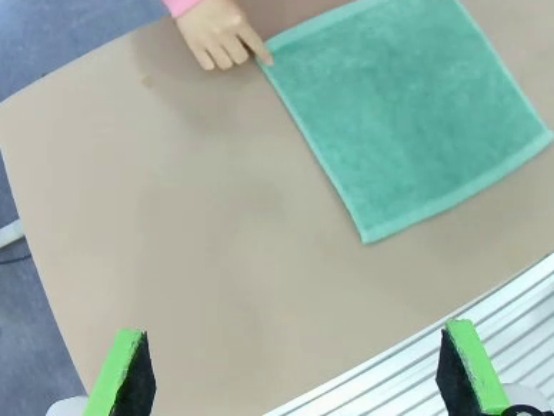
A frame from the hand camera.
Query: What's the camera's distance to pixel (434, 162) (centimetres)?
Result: 70.3
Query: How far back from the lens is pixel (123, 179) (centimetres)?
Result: 71.7
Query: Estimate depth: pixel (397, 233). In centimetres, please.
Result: 68.1
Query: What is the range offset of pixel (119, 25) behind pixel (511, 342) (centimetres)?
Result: 104.3
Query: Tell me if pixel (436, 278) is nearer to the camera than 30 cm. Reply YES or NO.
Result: NO.
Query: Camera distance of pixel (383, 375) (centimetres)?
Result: 76.5
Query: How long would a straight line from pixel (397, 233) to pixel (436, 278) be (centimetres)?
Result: 7.9
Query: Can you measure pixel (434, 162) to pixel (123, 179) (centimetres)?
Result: 44.0
